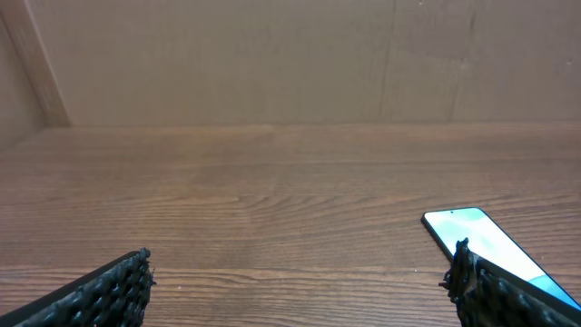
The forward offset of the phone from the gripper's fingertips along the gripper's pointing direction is 7.9 inches.
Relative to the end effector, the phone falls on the right.
